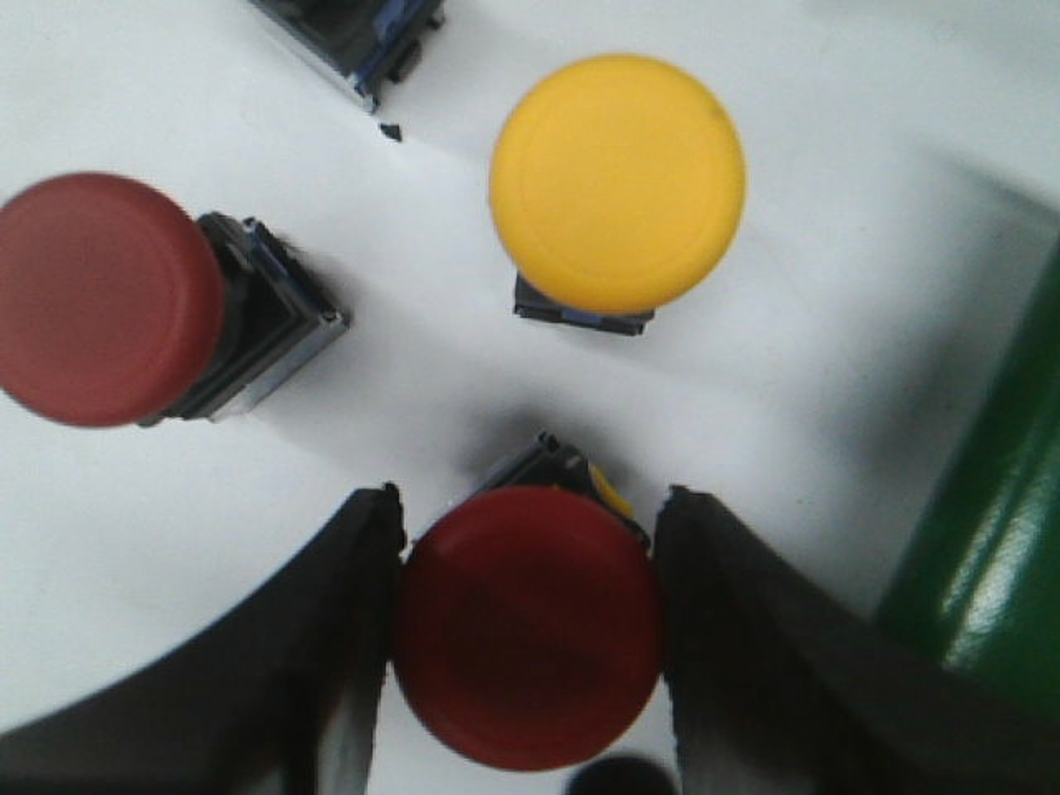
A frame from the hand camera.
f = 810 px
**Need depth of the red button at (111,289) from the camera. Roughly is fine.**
The camera is 12 centimeters from the red button at (111,289).

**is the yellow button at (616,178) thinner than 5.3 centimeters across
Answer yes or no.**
yes

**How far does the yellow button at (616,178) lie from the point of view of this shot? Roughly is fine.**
I'd estimate 12 centimeters.

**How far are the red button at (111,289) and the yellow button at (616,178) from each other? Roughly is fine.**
Around 8 centimeters, point to point.

